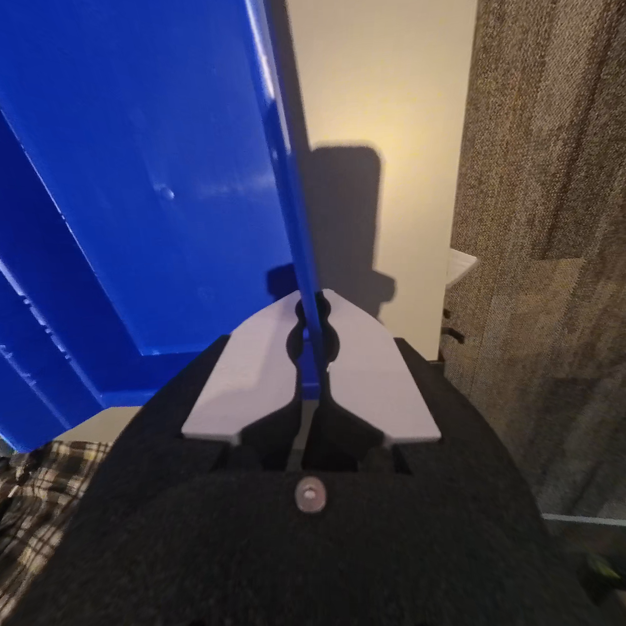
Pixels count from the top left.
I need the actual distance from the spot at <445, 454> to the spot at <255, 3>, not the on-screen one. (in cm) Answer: approx. 11.6 cm
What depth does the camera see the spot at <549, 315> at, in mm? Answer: approx. 938 mm
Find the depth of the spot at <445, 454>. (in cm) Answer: approx. 6.0 cm
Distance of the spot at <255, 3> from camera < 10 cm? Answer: yes
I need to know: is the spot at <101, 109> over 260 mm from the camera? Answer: no
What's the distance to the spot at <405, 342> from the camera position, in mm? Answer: approx. 94 mm
